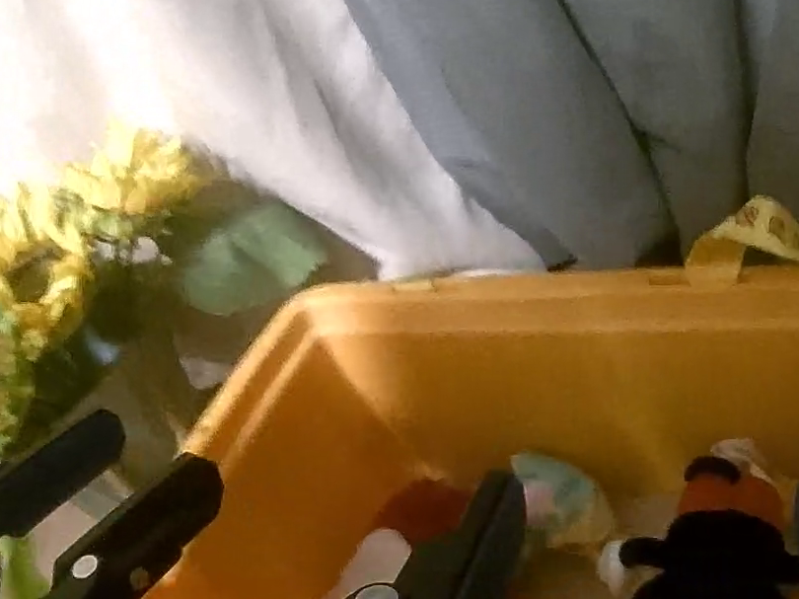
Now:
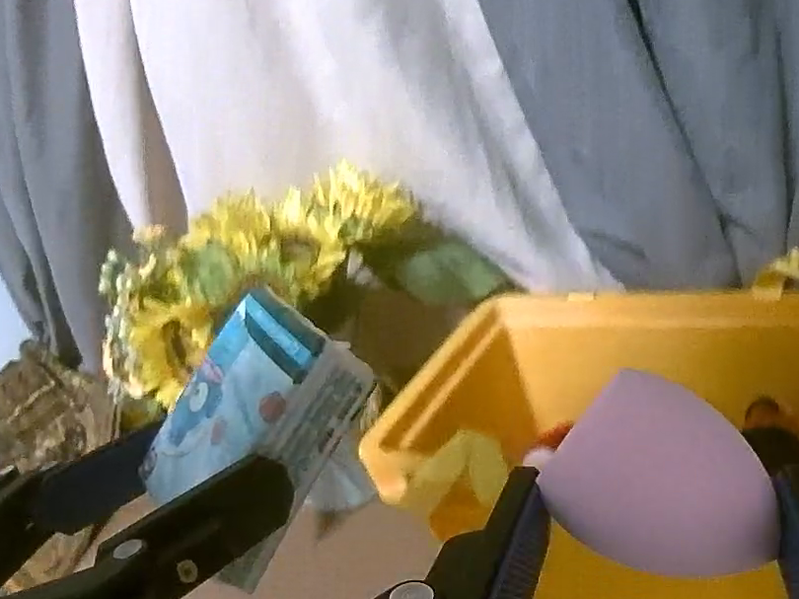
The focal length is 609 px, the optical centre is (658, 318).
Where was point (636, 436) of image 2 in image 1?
moved
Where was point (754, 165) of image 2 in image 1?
[687, 46]
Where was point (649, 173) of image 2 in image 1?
[510, 72]
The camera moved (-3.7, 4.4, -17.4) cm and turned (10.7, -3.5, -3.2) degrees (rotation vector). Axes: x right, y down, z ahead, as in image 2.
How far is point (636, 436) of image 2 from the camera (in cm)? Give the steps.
Match in image 1: it moved, so can't triangulate
Depth by eye ≈ 10.7 cm
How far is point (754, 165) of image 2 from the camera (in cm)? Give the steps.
Match in image 1: (687, 46)
Lens distortion: too large to triangulate
Depth by eye ≈ 44.1 cm
